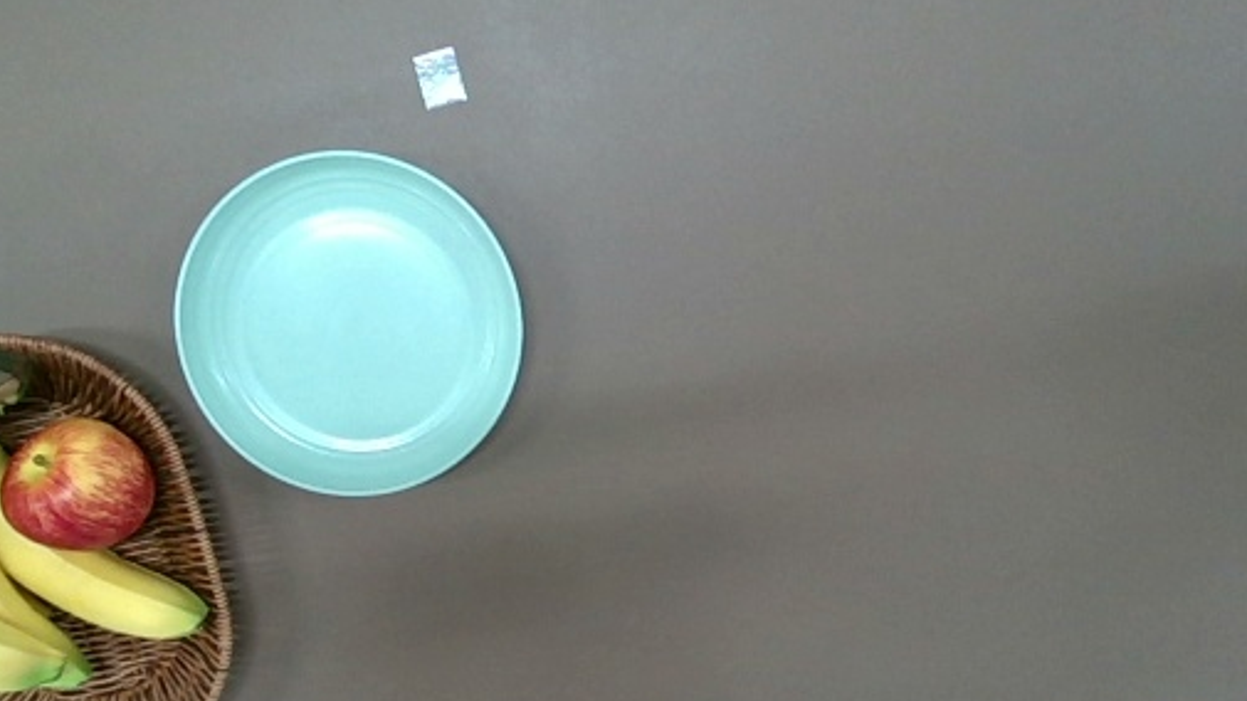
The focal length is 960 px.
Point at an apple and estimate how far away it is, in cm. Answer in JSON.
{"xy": [77, 489], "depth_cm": 51.3}
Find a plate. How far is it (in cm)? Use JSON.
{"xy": [346, 302], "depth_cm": 56.5}
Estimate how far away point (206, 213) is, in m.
0.557
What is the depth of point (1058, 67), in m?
0.548
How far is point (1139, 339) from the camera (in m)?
0.582
